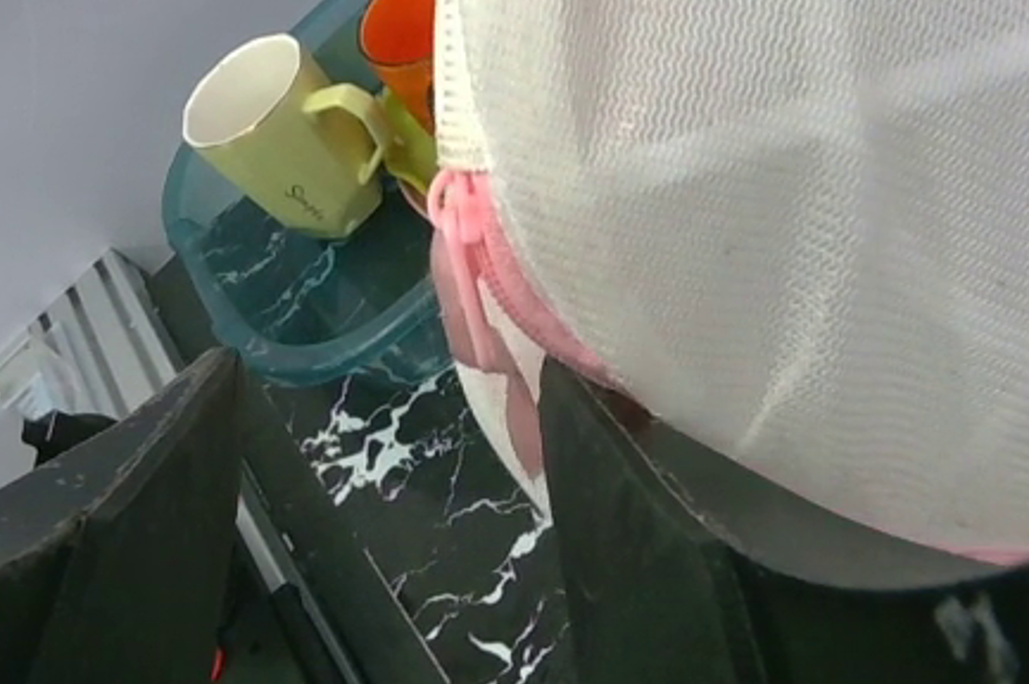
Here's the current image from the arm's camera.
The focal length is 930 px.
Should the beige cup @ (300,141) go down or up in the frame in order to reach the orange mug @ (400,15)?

Up

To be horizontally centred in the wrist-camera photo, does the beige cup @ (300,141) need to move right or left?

Right

